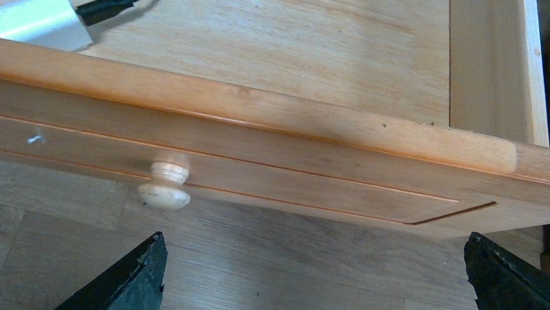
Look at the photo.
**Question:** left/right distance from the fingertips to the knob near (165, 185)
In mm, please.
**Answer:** 61 mm to the left

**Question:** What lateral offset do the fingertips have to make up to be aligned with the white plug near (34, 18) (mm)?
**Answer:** 143 mm to the left

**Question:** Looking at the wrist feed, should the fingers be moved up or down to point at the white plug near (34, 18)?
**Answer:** Up

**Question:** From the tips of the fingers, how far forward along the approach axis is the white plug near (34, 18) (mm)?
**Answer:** 132 mm

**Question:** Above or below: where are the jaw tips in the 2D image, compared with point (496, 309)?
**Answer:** Above

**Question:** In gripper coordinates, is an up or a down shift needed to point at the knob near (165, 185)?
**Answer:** Down

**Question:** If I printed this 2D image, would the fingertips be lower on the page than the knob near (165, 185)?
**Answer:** Yes

